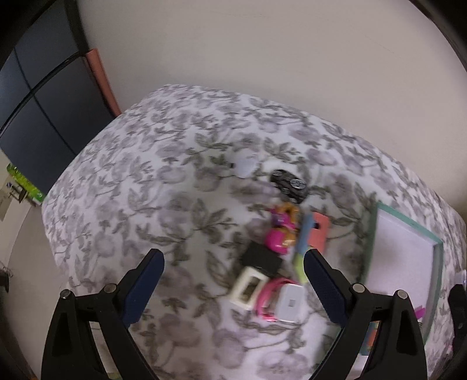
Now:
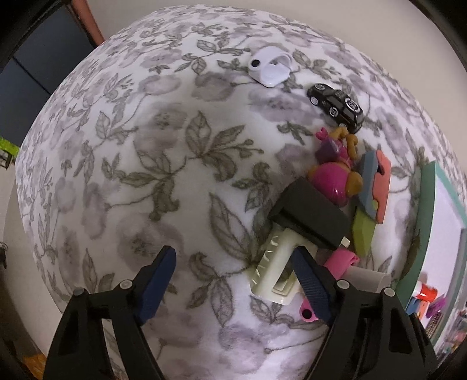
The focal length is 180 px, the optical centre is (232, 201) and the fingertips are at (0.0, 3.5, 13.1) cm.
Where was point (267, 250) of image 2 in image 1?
[238, 280]
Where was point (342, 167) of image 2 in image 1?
[281, 230]
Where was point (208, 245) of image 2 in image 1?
[206, 279]
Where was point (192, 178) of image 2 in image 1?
[196, 241]
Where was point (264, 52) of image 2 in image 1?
[240, 154]
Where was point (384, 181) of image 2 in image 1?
[320, 232]
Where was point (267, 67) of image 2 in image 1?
[243, 162]
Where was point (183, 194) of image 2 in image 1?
[192, 251]
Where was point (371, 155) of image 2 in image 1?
[309, 217]
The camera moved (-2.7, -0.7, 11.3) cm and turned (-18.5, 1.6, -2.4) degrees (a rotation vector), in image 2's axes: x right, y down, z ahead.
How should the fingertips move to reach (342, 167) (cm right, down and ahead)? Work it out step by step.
In image 1: (281, 230)
Lens distortion: too large to triangulate
Estimated depth ~ 11.7 cm
Right of the camera ~ 8.3 cm
Down from the camera ~ -2.5 cm
From the fingertips = (right, down, depth) - fingertips = (8.3, -2.5, 11.7) - (0.0, 3.5, 13.1) = (8.3, -6.0, -1.4) cm
Is that point where the fingertips would close? no
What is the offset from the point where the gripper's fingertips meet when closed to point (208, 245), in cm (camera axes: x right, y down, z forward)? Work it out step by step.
In image 1: (206, 279)
Lens distortion: too large to triangulate
Estimated depth ~ 14.2 cm
Right of the camera ~ -2.0 cm
Down from the camera ~ 3.6 cm
From the fingertips = (right, down, depth) - fingertips = (-2.0, 3.6, 14.2) - (0.0, 3.5, 13.1) = (-2.0, 0.1, 1.1) cm
Is that point where the fingertips would close? maybe
